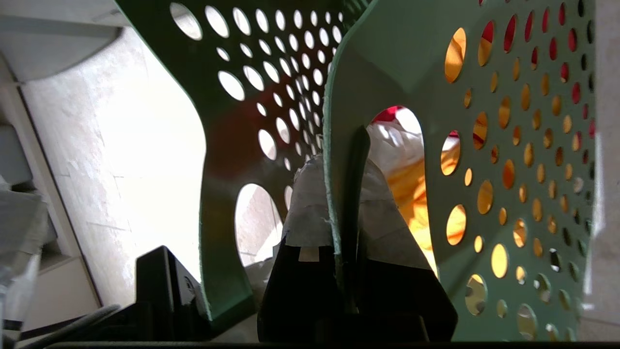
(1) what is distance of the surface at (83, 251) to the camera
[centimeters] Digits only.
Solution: 146.6
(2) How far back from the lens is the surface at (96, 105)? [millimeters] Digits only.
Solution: 1029
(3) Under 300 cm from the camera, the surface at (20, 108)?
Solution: Yes
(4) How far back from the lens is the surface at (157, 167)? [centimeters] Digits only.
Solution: 93.6
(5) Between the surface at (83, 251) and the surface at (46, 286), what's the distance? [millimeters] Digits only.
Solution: 189
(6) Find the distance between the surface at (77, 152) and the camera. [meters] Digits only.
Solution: 1.198
